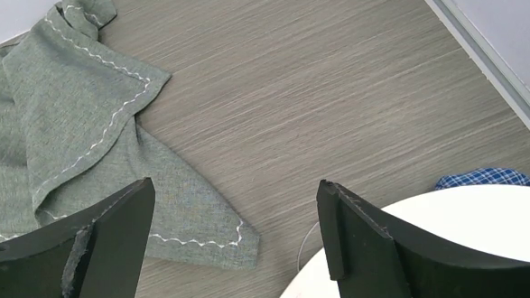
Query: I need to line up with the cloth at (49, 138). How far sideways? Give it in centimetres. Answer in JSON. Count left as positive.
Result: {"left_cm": 23.1}
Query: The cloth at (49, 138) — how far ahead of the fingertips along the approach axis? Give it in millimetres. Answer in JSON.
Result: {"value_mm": 198}
